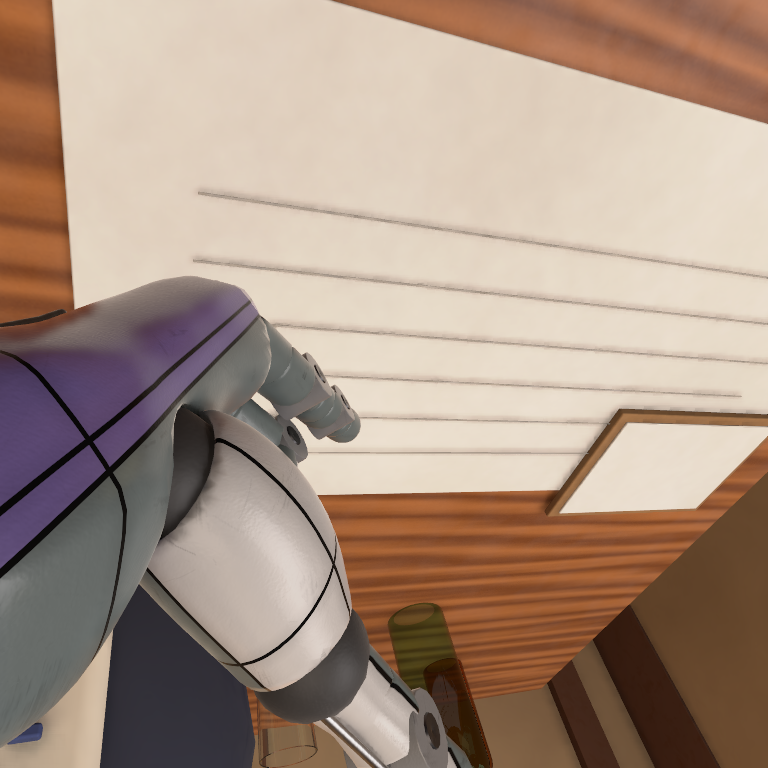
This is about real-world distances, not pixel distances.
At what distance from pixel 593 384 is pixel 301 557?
1.643 feet

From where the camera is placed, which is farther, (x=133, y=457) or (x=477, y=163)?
(x=477, y=163)

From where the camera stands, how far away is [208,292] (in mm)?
119

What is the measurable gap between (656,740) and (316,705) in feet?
7.966

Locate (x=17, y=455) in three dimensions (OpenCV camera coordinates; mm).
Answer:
(-37, 7, 60)

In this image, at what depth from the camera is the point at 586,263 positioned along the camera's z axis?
44.5 cm

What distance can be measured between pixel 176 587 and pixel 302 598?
1.9 centimetres

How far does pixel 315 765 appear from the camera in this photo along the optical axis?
68.76 inches

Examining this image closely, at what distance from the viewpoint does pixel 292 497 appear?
0.094 m

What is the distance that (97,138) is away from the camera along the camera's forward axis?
0.310 metres

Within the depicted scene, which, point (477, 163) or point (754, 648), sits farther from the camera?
point (754, 648)

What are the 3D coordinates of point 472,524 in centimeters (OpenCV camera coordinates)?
(10.2, 16.2, 67.7)

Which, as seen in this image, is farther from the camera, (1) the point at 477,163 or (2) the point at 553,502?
(2) the point at 553,502

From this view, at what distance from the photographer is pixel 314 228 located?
374 millimetres

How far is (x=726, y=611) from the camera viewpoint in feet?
5.894

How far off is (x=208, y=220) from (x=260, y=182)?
0.130 ft

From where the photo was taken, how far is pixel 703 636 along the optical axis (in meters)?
1.868

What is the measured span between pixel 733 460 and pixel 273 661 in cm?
72.9

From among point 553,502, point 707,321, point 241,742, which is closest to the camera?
point 241,742

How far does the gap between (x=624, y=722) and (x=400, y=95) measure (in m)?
2.400

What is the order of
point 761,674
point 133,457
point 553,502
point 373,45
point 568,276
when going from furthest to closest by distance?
point 761,674
point 553,502
point 568,276
point 373,45
point 133,457

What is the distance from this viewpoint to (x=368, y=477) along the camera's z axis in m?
0.566

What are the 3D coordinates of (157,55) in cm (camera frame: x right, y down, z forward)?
(-11.2, -16.2, 29.1)
